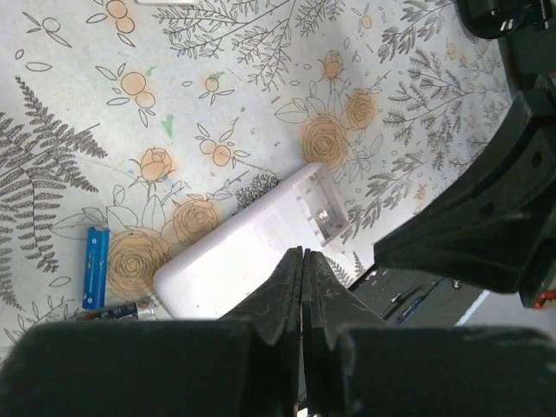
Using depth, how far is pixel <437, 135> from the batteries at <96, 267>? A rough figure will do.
28 centimeters.
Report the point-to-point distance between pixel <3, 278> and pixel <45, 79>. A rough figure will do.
10 centimeters.
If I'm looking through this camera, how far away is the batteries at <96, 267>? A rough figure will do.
20 centimeters.
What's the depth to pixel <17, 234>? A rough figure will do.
19 centimeters.
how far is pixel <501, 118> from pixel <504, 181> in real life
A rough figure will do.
26 centimeters.
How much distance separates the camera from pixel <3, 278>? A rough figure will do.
19 centimeters.
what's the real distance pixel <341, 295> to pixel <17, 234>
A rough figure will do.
17 centimeters.
